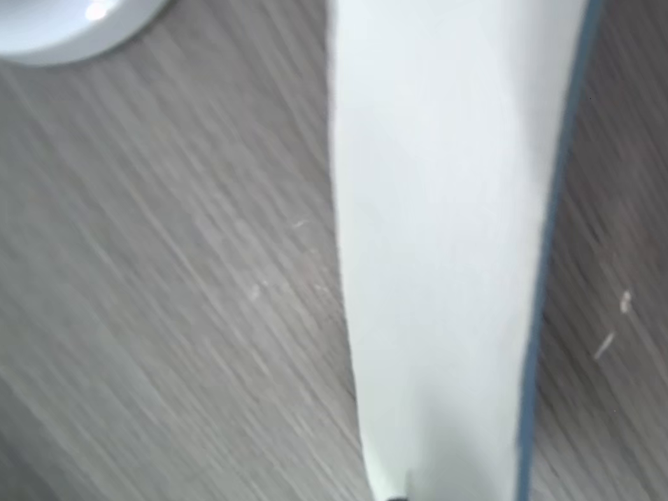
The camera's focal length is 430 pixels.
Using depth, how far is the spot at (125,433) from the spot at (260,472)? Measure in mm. 35 millimeters
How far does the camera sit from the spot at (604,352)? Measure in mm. 85 millimeters
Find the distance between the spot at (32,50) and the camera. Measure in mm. 106 millimeters
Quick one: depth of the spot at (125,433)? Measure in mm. 122 millimeters
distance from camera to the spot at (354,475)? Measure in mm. 105 millimeters
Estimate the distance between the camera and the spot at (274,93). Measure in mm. 98 millimeters
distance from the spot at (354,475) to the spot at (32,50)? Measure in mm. 108 millimeters
